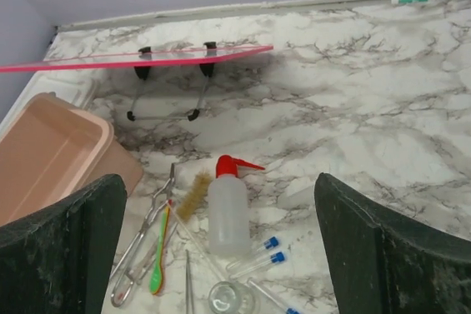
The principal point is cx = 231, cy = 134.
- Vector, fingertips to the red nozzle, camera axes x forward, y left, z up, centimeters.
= (41.1, 0.0, -2.6)
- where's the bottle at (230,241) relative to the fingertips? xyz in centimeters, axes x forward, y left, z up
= (35.0, -0.4, -12.8)
